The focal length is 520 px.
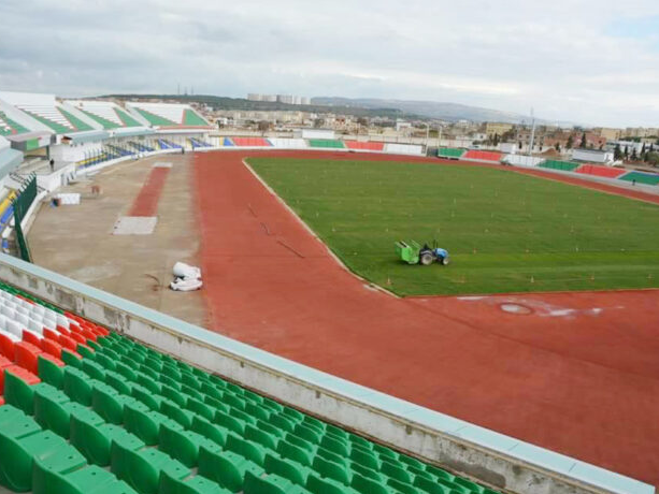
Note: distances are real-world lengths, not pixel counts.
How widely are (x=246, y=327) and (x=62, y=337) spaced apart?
332 inches

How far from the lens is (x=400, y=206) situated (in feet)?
144

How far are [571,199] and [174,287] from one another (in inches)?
1826

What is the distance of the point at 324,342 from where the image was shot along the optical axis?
1782cm

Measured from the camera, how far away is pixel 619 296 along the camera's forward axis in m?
23.8

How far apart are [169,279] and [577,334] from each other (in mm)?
16806

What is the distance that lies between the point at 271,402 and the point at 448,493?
15.4ft

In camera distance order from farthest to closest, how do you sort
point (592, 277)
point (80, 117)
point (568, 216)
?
1. point (80, 117)
2. point (568, 216)
3. point (592, 277)

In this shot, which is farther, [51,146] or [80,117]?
[80,117]

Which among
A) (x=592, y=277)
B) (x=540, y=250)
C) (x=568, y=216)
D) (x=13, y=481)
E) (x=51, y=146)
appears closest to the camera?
(x=13, y=481)

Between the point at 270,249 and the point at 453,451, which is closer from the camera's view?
the point at 453,451

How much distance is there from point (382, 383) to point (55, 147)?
50681mm

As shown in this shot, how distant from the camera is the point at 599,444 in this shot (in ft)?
41.6

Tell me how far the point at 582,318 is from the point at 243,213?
2491 cm

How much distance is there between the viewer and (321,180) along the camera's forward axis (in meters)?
57.6

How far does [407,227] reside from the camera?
119 ft

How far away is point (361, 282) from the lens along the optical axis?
952 inches

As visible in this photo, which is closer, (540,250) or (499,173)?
(540,250)

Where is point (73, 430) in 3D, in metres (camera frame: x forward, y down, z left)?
(6.05, 2.12, 2.96)

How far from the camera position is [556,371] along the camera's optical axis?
53.7 feet

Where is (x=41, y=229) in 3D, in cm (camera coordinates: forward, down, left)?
(3078, -104, 1693)

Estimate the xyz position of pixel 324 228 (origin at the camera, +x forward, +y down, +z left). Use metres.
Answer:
(34.79, -1.25, 0.36)

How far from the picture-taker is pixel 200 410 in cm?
854
